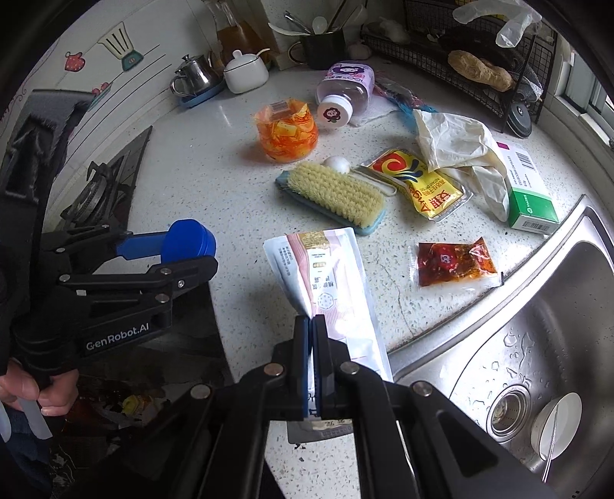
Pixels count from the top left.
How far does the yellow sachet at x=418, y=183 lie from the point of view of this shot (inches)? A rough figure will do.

roughly 8 in

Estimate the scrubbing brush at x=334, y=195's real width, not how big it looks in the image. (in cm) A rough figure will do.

roughly 4 cm

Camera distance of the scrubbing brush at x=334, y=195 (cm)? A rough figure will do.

roughly 19 cm

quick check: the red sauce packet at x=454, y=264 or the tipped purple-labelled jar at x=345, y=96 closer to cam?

the red sauce packet

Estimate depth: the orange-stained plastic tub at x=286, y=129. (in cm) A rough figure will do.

roughly 21 cm

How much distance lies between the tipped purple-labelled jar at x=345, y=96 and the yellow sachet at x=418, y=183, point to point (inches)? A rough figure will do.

roughly 6 in

